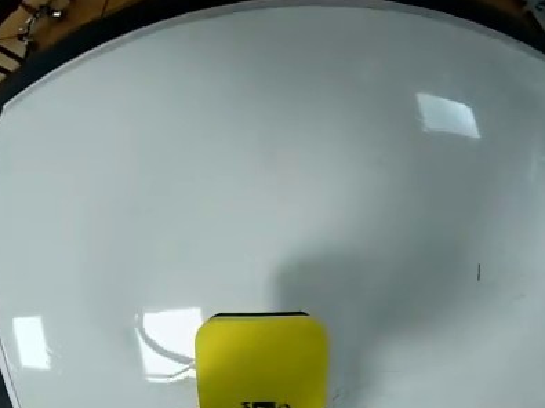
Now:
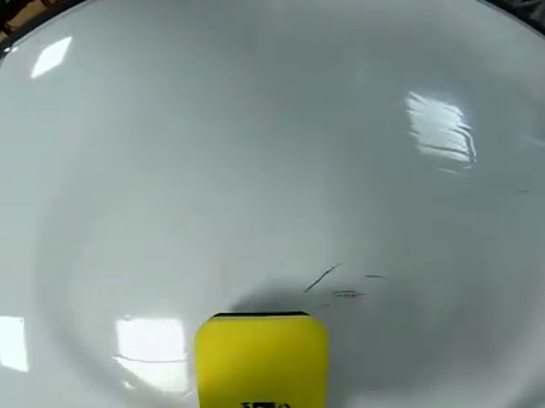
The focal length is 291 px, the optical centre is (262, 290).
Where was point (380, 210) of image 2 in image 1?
[389, 339]
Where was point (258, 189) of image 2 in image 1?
hidden
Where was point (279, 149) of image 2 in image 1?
[310, 293]
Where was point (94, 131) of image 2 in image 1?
[131, 257]
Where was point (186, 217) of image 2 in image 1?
hidden
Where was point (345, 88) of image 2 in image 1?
[371, 218]
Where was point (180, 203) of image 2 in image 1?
hidden
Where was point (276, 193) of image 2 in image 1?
hidden
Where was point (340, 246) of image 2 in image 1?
[356, 370]
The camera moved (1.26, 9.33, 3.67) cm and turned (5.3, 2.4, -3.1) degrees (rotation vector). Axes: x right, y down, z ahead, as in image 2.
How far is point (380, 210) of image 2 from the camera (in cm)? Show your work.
Match in image 1: (389, 339)
Lens distortion: too large to triangulate
Depth by eye: about 13.7 cm
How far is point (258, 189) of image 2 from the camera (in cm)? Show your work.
Match in image 1: hidden, so can't triangulate
Depth by eye: about 14.1 cm
